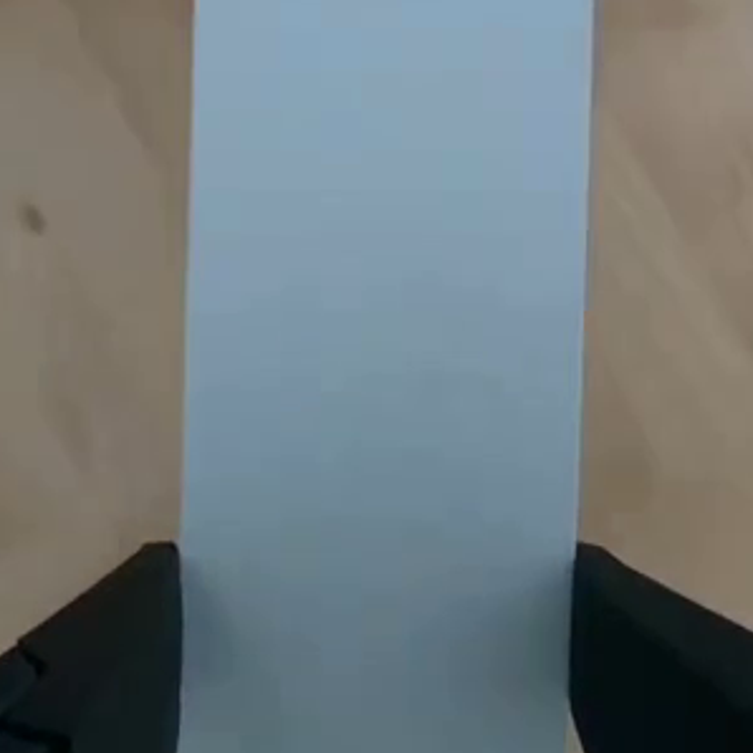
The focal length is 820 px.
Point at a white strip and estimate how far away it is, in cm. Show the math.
Location: (390, 165)
Opposite edges: (187, 436), (576, 447)
Apparent span = √((576 − 187)² + (447 − 436)²) = 389 px
Actual span ≈ 4.7 cm
Distance = focal length × actual span ÷ apparent span = 820 × 4.7 ÷ 389 = 9.9 cm
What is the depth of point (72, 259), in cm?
17.7
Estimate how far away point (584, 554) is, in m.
0.10
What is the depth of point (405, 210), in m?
0.10
